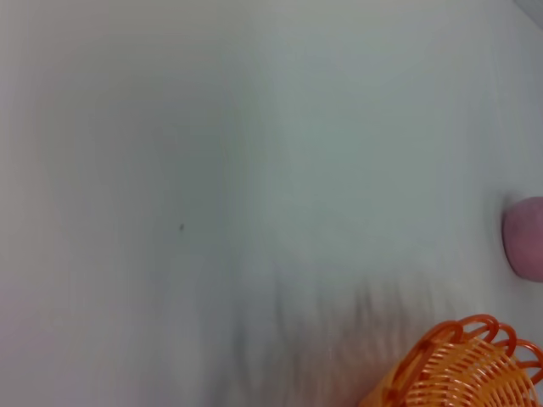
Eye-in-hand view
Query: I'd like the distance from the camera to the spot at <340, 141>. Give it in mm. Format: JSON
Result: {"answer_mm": 259}
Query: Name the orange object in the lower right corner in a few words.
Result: A plastic basket
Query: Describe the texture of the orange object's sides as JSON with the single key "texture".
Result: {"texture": "woven"}
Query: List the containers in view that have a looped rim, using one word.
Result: Basket
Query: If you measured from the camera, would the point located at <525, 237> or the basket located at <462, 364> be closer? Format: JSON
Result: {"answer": "basket"}
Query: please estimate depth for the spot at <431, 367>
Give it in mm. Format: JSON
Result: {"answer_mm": 206}
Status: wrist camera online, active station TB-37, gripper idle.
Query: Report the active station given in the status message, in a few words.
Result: Station TB-37
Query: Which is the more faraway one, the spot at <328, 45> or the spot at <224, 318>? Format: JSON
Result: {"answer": "spot at <328, 45>"}
